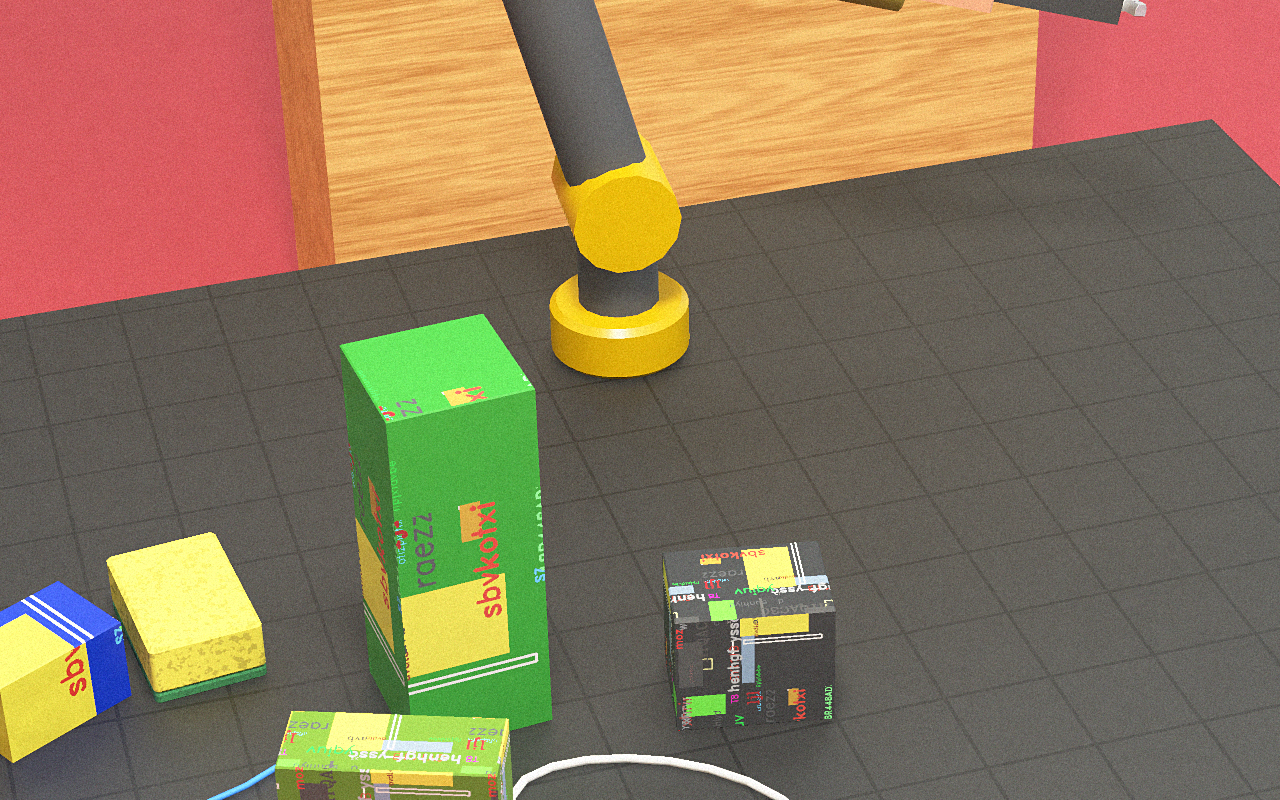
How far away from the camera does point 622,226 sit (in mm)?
1742

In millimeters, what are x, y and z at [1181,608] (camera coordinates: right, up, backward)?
(287, -110, -1588)

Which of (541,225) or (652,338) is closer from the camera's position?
(652,338)

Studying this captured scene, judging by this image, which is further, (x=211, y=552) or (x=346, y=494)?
(x=346, y=494)

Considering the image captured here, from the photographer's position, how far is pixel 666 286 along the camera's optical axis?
1.82 metres

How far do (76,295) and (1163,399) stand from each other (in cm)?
170.2

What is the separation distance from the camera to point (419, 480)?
1416 mm

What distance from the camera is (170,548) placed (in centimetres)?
159.9

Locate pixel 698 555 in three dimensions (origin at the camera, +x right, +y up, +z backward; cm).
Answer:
(3.0, -7.9, -152.2)

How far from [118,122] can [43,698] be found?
2111 mm

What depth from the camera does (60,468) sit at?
172.8 centimetres

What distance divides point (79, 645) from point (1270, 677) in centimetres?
60.6

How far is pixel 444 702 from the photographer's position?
1489 millimetres

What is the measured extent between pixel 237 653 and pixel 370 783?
329mm

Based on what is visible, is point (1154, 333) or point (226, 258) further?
point (226, 258)

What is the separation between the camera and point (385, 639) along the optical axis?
4.931 feet

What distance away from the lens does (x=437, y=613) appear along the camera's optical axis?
1460mm
